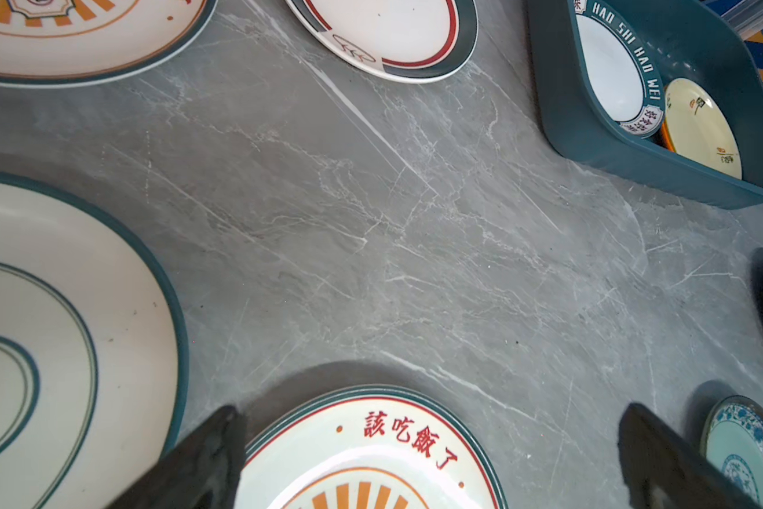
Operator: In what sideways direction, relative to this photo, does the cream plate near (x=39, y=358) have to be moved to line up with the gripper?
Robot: right
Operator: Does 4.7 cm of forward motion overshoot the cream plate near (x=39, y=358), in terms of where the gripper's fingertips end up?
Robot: nope
